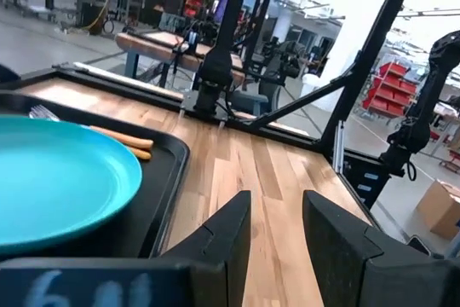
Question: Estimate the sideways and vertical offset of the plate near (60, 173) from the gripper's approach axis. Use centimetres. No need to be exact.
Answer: left 27, down 9

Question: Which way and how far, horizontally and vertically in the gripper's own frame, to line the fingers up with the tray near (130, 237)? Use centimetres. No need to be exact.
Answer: left 15, down 14

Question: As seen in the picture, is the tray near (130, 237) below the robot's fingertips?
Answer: yes

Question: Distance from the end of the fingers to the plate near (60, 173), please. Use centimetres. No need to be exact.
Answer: 37

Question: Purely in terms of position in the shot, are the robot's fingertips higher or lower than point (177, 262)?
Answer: higher

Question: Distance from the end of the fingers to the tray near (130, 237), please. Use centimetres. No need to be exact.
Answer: 26

